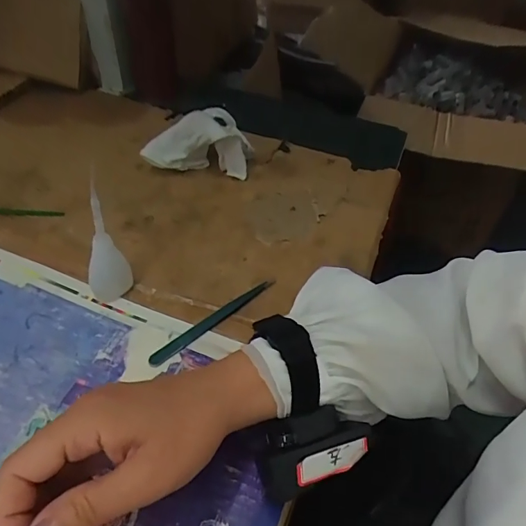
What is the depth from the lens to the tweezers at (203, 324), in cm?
35.6
